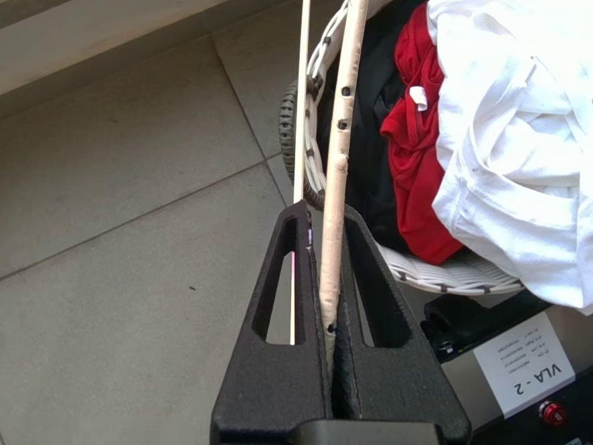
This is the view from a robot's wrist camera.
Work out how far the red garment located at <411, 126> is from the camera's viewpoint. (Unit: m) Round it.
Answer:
The red garment located at <411, 126> lies at roughly 0.42 metres from the camera.
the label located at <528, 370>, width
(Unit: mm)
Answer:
To grasp the label located at <528, 370>, the gripper must open about 97 millimetres.
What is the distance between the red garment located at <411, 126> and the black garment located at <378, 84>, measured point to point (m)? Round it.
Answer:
Measured in 3D, the distance from the red garment located at <411, 126> to the black garment located at <378, 84> is 0.06 metres.
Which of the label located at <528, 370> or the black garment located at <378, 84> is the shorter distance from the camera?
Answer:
Comparing how far the label located at <528, 370> and the black garment located at <378, 84> are from the camera, the nearer is the black garment.
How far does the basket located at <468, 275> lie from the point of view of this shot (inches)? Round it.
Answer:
Seen from the camera, the basket located at <468, 275> lies at a depth of 18 inches.
